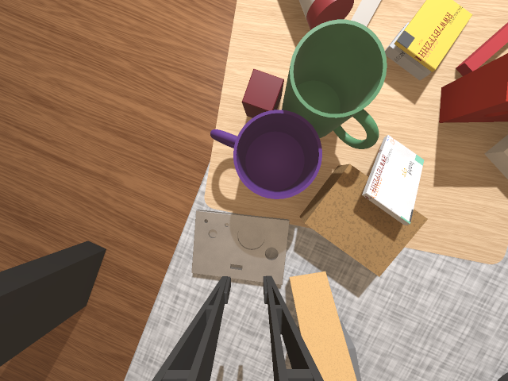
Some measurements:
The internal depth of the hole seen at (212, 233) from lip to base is 0.4cm.
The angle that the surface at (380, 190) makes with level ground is 32°.
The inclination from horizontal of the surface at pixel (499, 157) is 90°.
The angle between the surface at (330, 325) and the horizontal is 31°.
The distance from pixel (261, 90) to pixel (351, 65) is 9.2cm.
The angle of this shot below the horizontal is 84°.
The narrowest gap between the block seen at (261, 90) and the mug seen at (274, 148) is 0.7cm.
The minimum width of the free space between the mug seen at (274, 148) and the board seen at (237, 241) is 3.5cm.
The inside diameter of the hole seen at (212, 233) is 1.2cm.
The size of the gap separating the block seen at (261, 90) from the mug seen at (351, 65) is 0.4cm.
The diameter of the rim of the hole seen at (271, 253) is 1.8cm.
